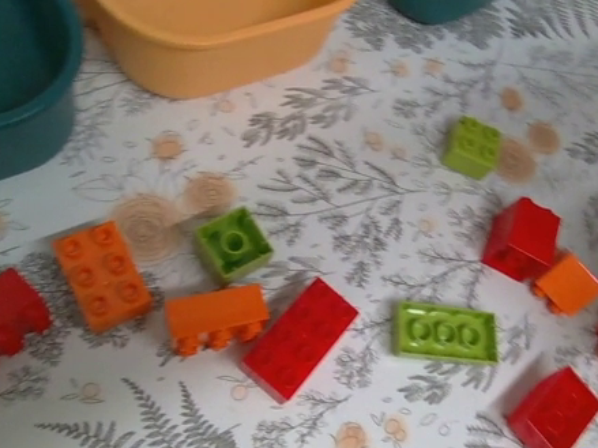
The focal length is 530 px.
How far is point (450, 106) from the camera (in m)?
0.39
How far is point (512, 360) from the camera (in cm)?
33.3
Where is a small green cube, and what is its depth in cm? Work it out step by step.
Pixel: (473, 146)
Edges: (463, 174), (483, 125)
Size in pixels = √((483 − 463)² + (174 − 125)²) = 53 px
True size ≈ 3.6 cm
Depth = focal length × true size ÷ size in pixels = 530 × 3.6 ÷ 53 = 36.0 cm
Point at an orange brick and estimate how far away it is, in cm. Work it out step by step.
Pixel: (109, 289)
Edges: (83, 231), (124, 320)
Size in pixels = √((124 − 83)² + (320 − 231)²) = 98 px
True size ≈ 4.9 cm
Depth = focal length × true size ÷ size in pixels = 530 × 4.9 ÷ 98 = 26.5 cm
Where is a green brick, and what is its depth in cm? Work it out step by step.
Pixel: (436, 332)
Edges: (444, 360), (450, 306)
Size in pixels = √((450 − 444)² + (360 − 306)²) = 54 px
True size ≈ 3.2 cm
Depth = focal length × true size ÷ size in pixels = 530 × 3.2 ÷ 54 = 31.4 cm
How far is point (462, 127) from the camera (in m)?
0.36
